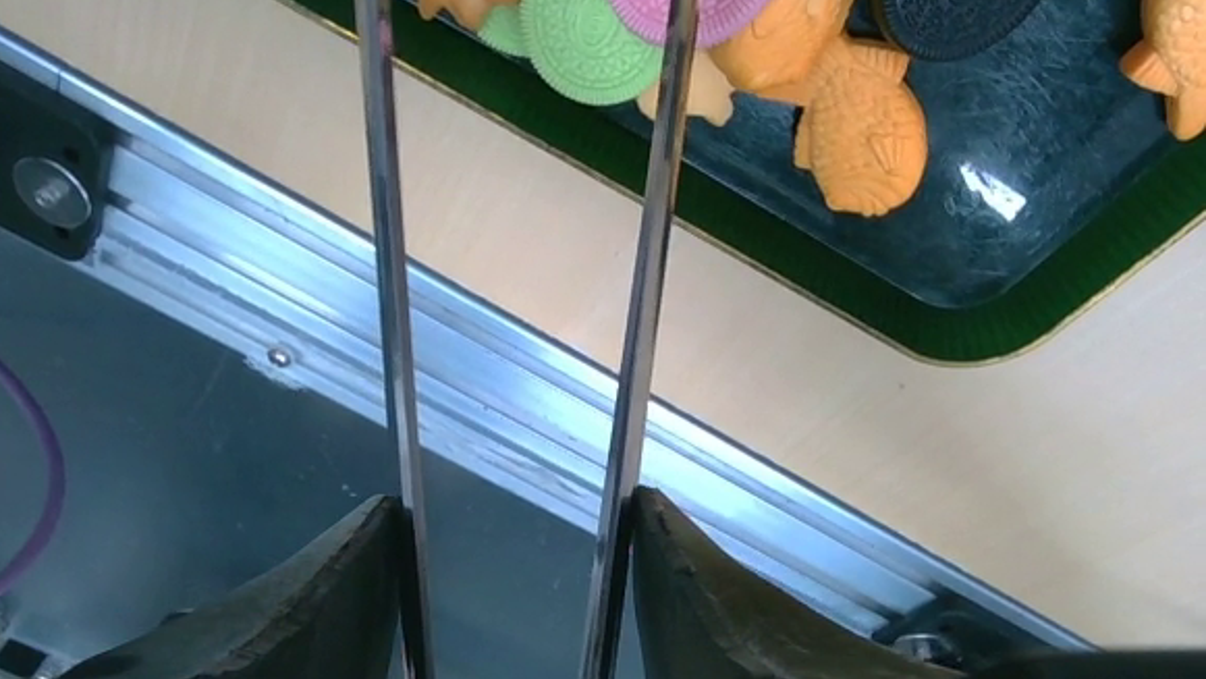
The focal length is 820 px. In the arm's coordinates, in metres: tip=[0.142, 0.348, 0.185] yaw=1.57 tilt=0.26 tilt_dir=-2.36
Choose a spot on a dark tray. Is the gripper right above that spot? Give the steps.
Dark tray: at (1043, 136)
Going straight down, the gripper lands at: (609, 190)
Offset right in the image ≈ 0.124 m
Offset up in the image ≈ 0.018 m
Image right, in the arm's axes = (cos(yaw), sin(yaw)) = (cos(1.57), sin(1.57)) = (0.001, 1.000)
Image up, in the arm's axes = (-sin(yaw), cos(yaw)) = (-1.000, 0.001)
Move = offset right * image right + offset up * image up = 0.124 * (0.001, 1.000) + 0.018 * (-1.000, 0.001) = (-0.018, 0.124) m
Goal = tip + move = (0.142, 0.348) + (-0.018, 0.124) = (0.124, 0.472) m
Length of the move = sqrt((-0.018)^2 + 0.124^2) = 0.125 m
Lined up (within 0.02 m)? 0.125 >= 0.02, so no
